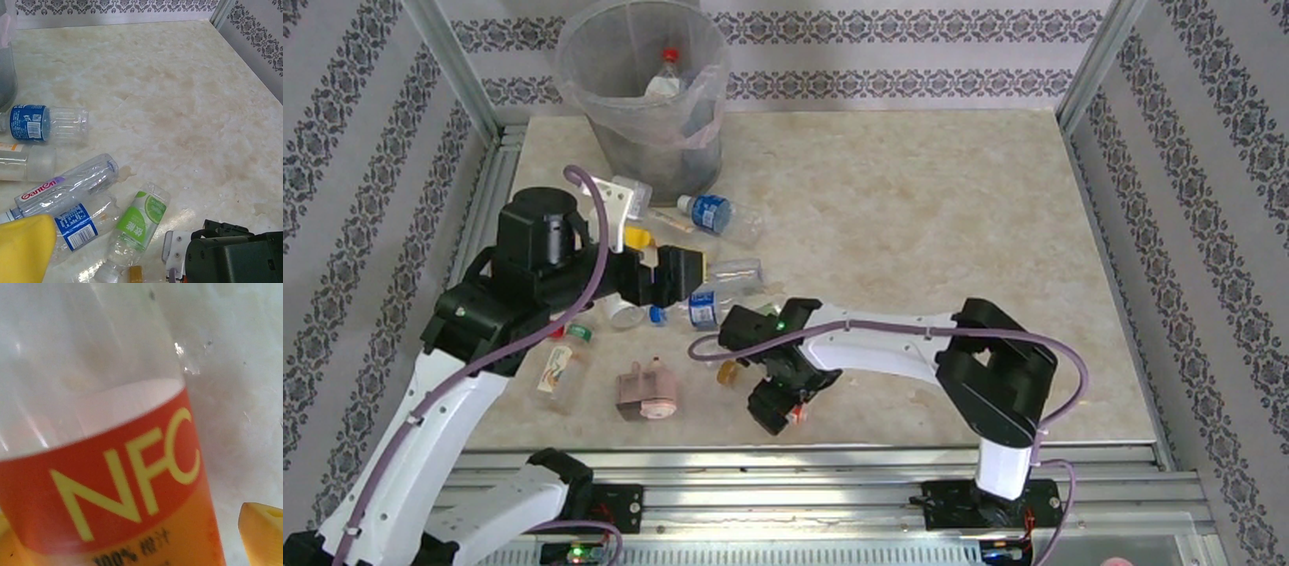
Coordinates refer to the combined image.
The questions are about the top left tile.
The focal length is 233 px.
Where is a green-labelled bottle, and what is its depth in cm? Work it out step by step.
Pixel: (138, 221)
Opposite edges: (115, 227), (148, 243)
Apparent span = sqrt((148 - 115)^2 + (243 - 227)^2) = 37 px
True span: about 5.5 cm
Distance = focal length * true span / apparent span = 233 * 5.5 / 37 = 34.6 cm
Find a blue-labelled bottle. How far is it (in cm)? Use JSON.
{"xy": [37, 122], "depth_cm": 37.6}
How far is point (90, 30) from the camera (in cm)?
62.1
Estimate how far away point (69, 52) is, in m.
0.555
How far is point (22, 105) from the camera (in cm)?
38.1
